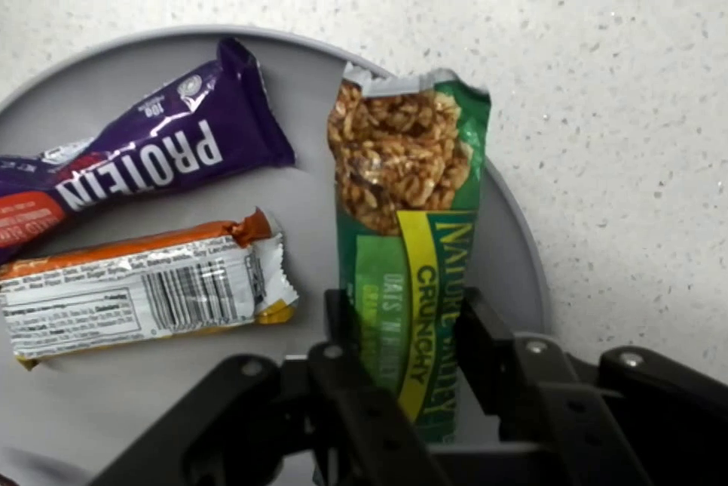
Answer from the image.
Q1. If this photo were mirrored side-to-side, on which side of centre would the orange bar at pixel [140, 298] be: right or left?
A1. right

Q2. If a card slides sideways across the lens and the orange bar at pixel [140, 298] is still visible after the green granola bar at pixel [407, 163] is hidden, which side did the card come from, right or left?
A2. right

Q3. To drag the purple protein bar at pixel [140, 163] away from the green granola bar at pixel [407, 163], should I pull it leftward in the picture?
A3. yes

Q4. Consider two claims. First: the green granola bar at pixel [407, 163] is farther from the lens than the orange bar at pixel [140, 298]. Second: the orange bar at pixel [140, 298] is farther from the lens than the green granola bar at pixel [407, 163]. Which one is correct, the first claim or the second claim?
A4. the second claim

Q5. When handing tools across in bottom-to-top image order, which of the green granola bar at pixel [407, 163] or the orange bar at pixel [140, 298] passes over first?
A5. the orange bar

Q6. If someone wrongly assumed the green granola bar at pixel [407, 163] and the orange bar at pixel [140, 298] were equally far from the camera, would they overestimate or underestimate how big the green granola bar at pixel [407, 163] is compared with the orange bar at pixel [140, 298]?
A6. overestimate

